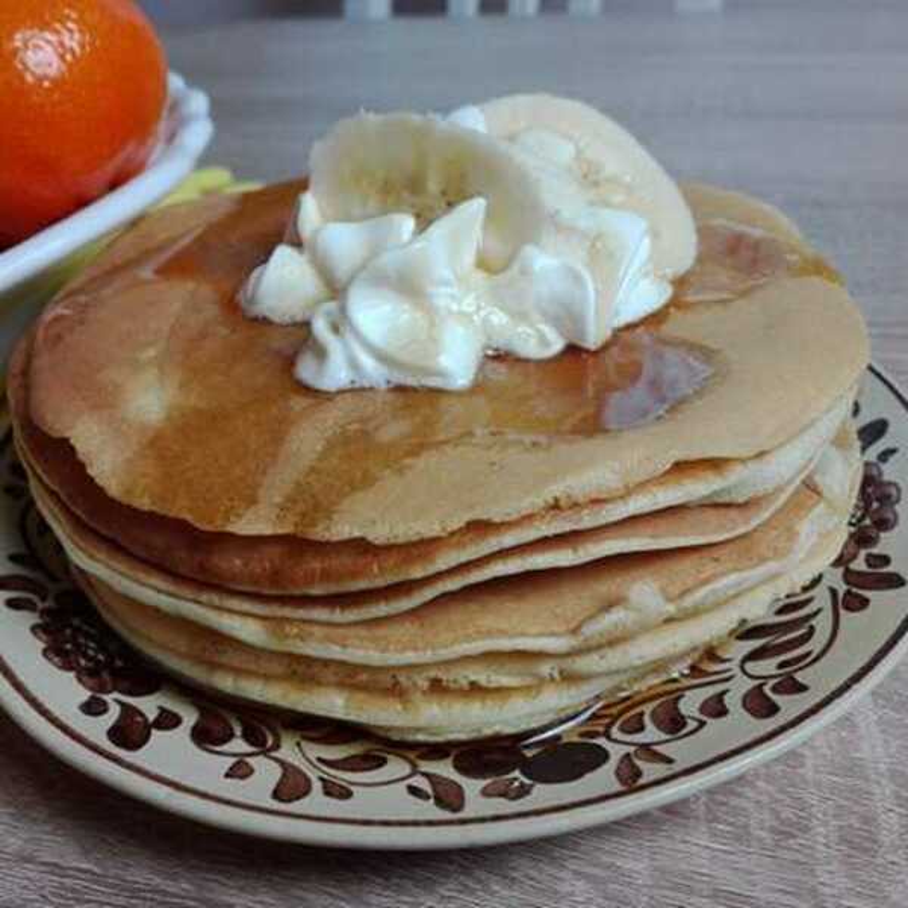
From the viewpoint of this photo, the stack of pancakes located at column 439, row 481 is thirty-eight centimetres away.
The estimated depth of the whipped cream dollop located at column 451, row 253 from the camera is forty-two centimetres.
The top pancake located at column 386, row 451 is at a depth of thirty-nine centimetres.
The estimated depth of the banana slice located at column 426, row 177 from the camera is forty-three centimetres.
In camera coordinates, the point at column 168, row 687 has a depth of forty centimetres.
